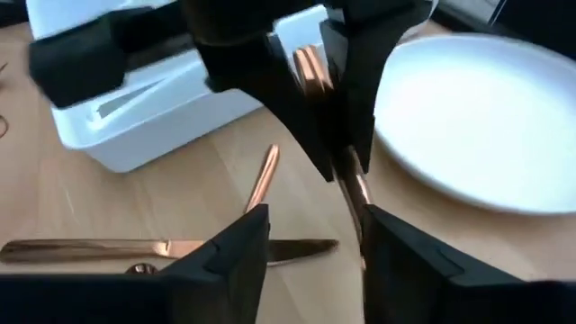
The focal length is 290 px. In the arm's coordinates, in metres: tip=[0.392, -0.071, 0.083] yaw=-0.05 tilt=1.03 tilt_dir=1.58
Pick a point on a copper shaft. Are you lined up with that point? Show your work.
Copper shaft: pixel (273, 154)
Going straight down, the gripper lands at: (322, 285)
Error right in the picture ≈ -0.034 m
Error up in the picture ≈ 0.104 m
Picture right, in the arm's axes = (cos(yaw), sin(yaw)) = (cos(-0.05), sin(-0.05)) = (0.999, -0.050)
Picture up, in the arm's axes = (-sin(yaw), cos(yaw)) = (0.050, 0.999)
Move = error right · picture right + error up · picture up = -0.034 · (0.999, -0.050) + 0.104 · (0.050, 0.999) = (-0.029, 0.106) m
Target = tip + move = (0.392, -0.071) + (-0.029, 0.106) = (0.363, 0.035) m
Length of the move = √((-0.029)² + 0.106²) = 0.110 m
Lined up (within 0.02 m)? 0.110 ≥ 0.02, so no
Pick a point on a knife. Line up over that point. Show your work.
Knife: pixel (289, 251)
Going straight down, the gripper lands at: (322, 285)
Error right in the picture ≈ -0.020 m
Error up in the picture ≈ 0.021 m
Picture right, in the arm's axes = (cos(yaw), sin(yaw)) = (cos(-0.05), sin(-0.05)) = (0.999, -0.050)
Picture up, in the arm's axes = (-sin(yaw), cos(yaw)) = (0.050, 0.999)
Move = error right · picture right + error up · picture up = -0.020 · (0.999, -0.050) + 0.021 · (0.050, 0.999) = (-0.019, 0.022) m
Target = tip + move = (0.392, -0.071) + (-0.019, 0.022) = (0.373, -0.049) m
Length of the move = √((-0.019)² + 0.022²) = 0.029 m
Lined up already (within 0.02 m)? 0.029 ≥ 0.02, so no
